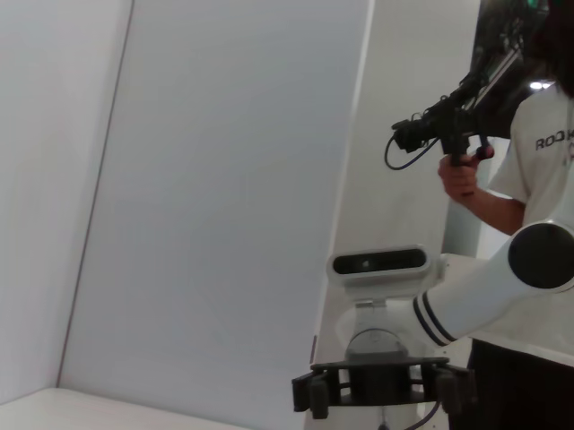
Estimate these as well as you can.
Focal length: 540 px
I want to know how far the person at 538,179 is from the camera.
The person at 538,179 sits about 1182 millimeters away.
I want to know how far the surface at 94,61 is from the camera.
The surface at 94,61 sits about 830 millimeters away.
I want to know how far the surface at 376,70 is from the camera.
The surface at 376,70 sits about 1966 millimeters away.
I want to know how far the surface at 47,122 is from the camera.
The surface at 47,122 sits about 735 millimeters away.
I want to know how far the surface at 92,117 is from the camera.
The surface at 92,117 sits about 849 millimeters away.
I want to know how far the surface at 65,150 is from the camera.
The surface at 65,150 sits about 785 millimeters away.
